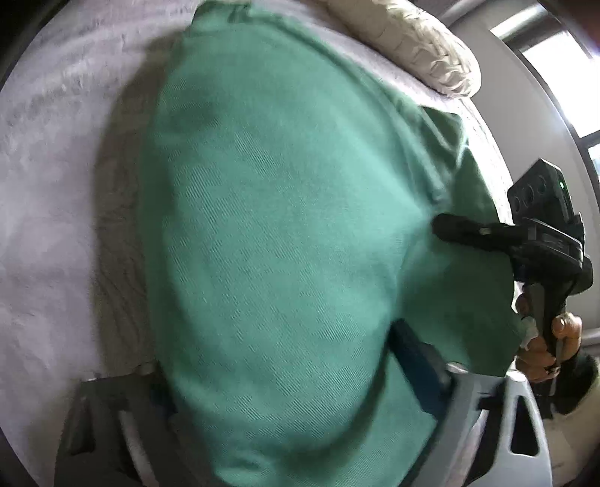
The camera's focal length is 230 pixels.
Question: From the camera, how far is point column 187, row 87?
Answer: approx. 0.068 metres

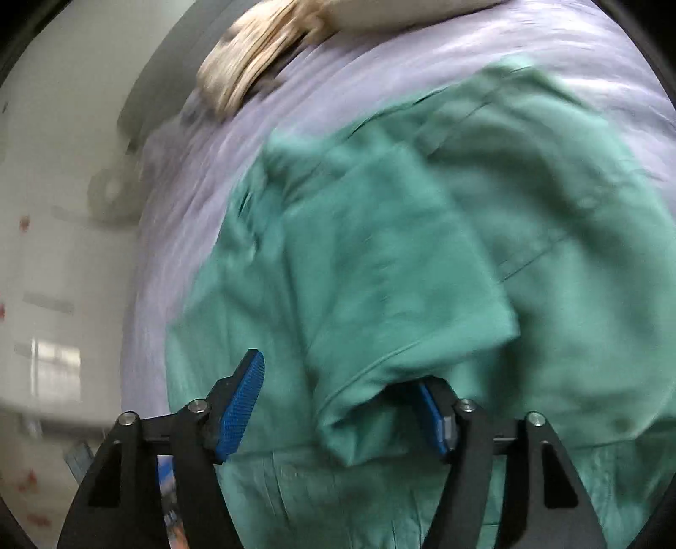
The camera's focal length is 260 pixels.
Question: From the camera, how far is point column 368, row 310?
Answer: approx. 0.102 metres

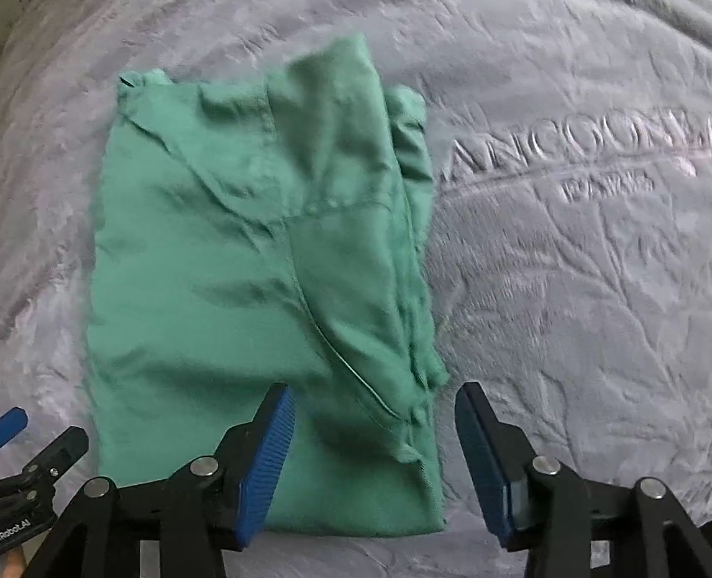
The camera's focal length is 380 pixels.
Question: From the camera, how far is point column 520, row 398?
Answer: approx. 0.156 metres

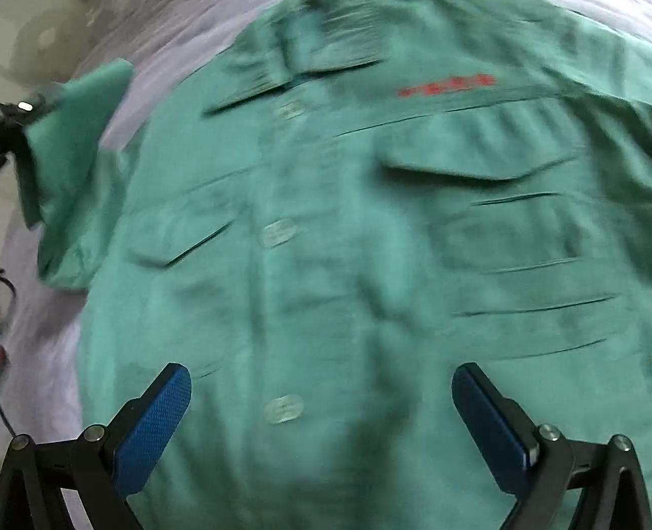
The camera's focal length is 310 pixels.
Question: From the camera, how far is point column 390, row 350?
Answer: approx. 0.149 metres

